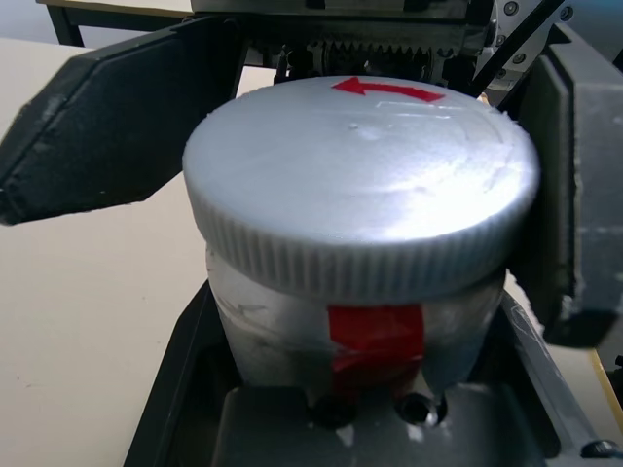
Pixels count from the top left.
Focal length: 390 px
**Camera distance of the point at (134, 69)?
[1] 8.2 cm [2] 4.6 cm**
[1] 8.2 cm

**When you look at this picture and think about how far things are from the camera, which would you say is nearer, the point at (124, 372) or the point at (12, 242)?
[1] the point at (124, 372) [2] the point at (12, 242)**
[1] the point at (124, 372)

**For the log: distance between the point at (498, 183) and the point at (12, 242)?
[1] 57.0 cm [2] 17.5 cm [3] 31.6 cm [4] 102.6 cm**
[3] 31.6 cm

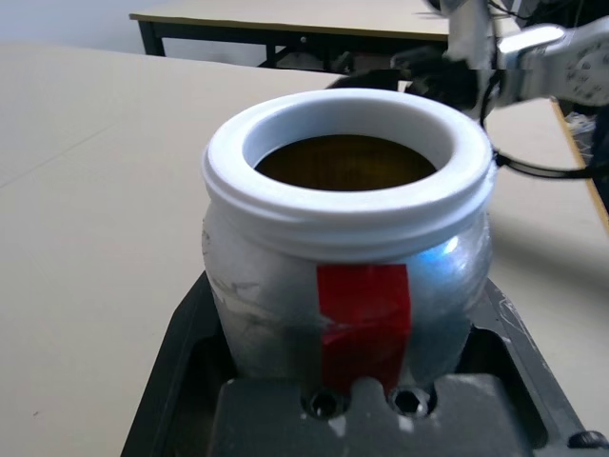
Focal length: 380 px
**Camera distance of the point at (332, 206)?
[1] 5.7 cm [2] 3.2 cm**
[1] 5.7 cm

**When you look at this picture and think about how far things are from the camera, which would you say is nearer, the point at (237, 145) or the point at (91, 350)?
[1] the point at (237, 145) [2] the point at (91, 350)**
[1] the point at (237, 145)

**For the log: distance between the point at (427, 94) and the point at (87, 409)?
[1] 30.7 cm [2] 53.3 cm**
[1] 30.7 cm

